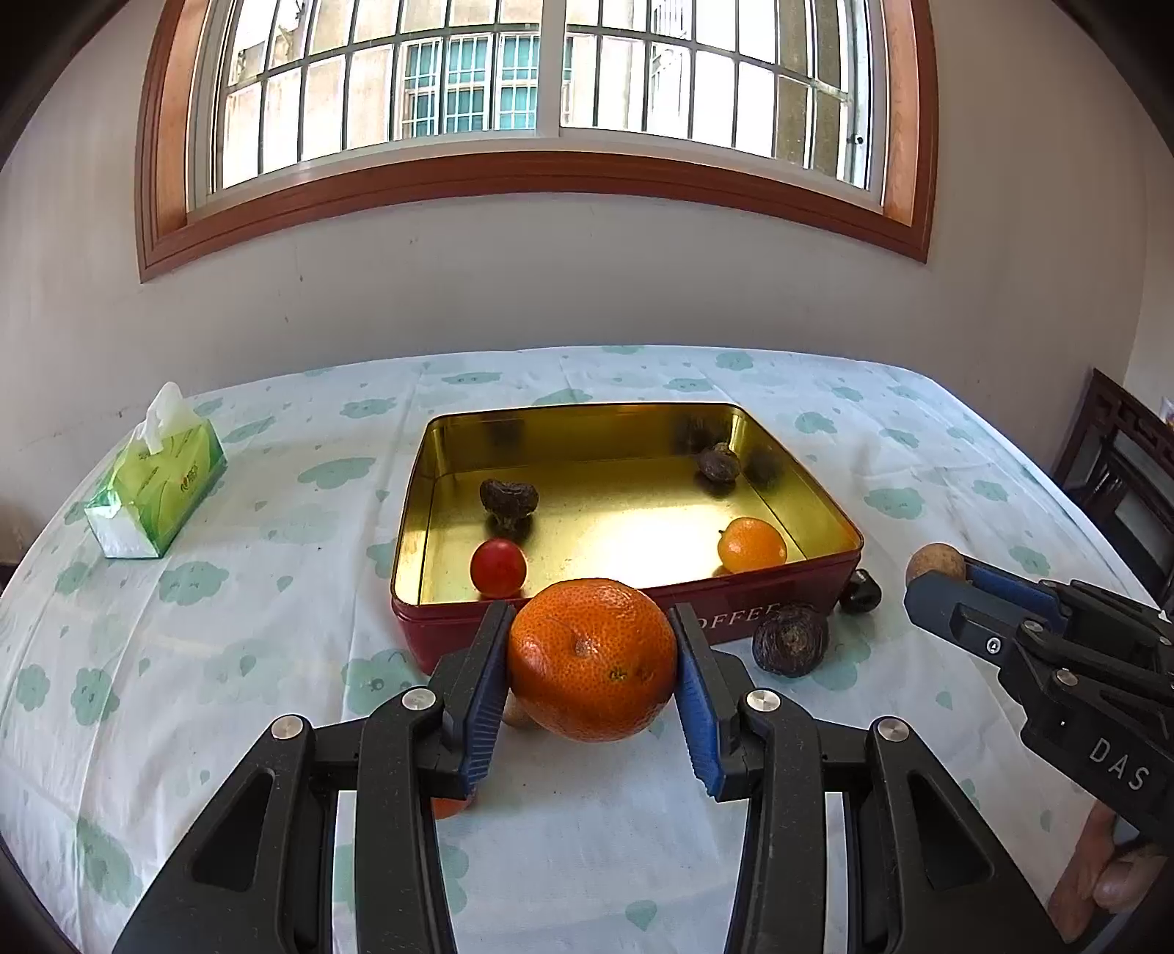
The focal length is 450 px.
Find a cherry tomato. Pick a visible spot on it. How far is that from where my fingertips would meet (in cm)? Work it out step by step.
Where the fingertips would meet: at (589, 614), depth: about 13.1 cm
Cherry tomato: at (499, 564), depth: about 22.5 cm
Forward = object depth - fingertip depth = 22.5 - 13.1 = 9.4 cm
Right of the fingertips: about -4.6 cm
Down from the fingertips: about 0.0 cm
Distance = sqrt(forward^2 + right^2 + down^2) = sqrt(9.4^2 + (-4.6)^2 + 0.0^2) = 10.5 cm
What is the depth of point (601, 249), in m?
0.620
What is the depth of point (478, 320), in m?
0.651
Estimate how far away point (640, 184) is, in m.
0.559
